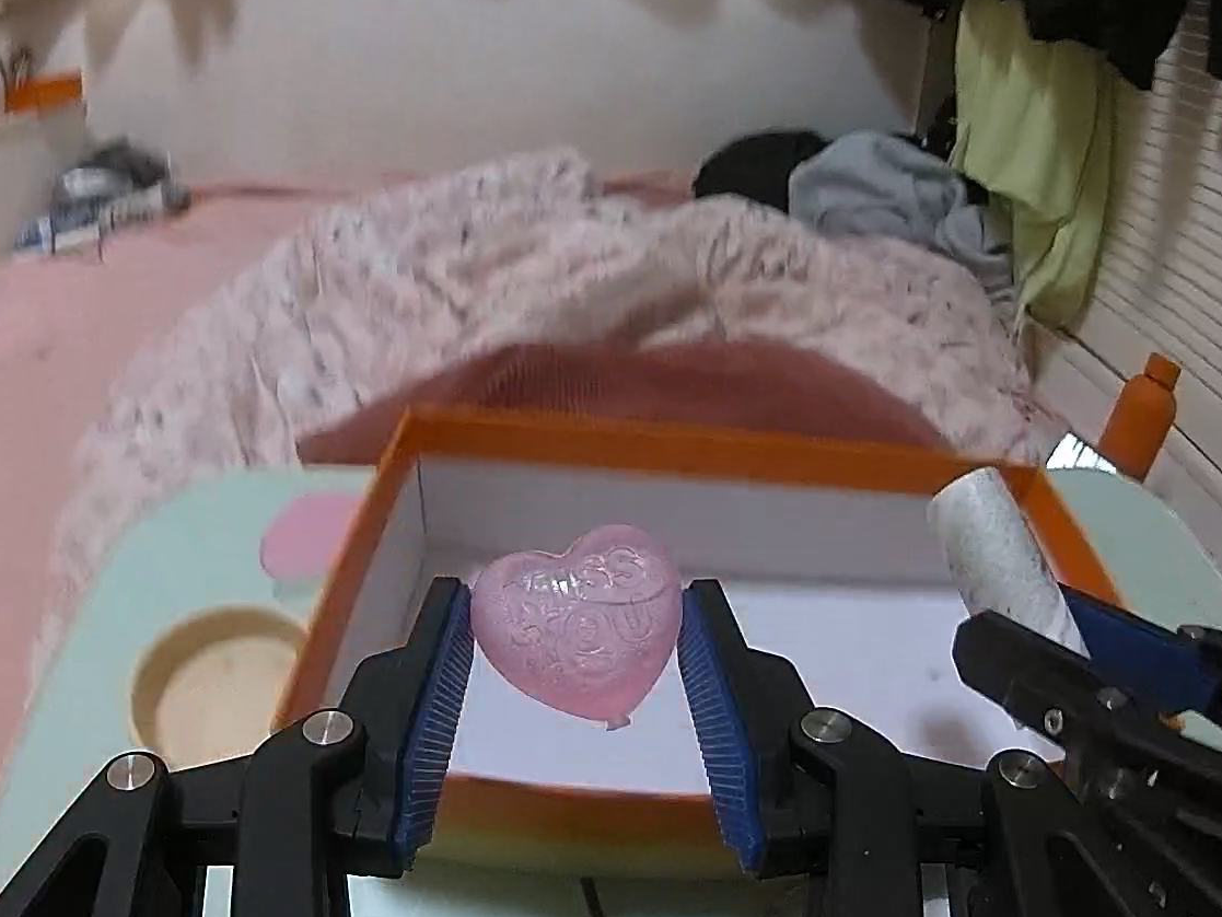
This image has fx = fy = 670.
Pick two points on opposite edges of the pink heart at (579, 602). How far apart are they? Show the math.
Physical span ≈ 3.6 cm
Opposite edges: (531, 699), (618, 525)
Apparent span = √((618 - 531)² + (699 - 525)²) = 195 px
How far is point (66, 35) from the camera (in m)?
1.003
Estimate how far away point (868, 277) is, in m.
0.867
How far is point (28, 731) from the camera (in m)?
0.164
